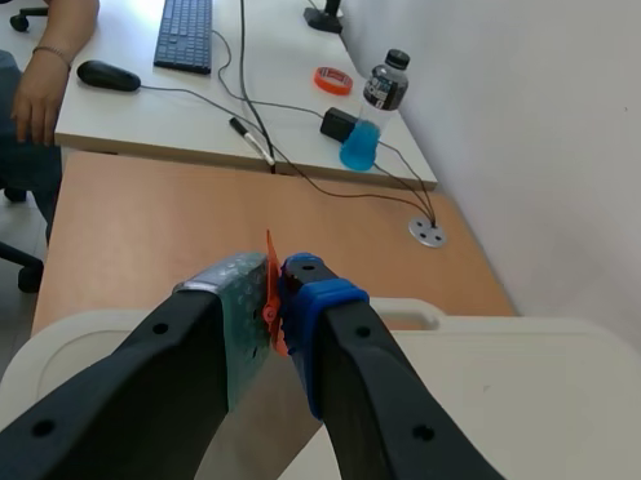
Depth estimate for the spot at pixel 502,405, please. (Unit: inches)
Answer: 15.2 inches
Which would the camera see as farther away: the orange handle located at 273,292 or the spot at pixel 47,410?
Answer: the orange handle located at 273,292
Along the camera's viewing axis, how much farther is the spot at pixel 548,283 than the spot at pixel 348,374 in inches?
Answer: 27.0 inches
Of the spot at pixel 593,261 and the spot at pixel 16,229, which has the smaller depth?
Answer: the spot at pixel 593,261
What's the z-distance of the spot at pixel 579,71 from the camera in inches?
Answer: 29.0 inches
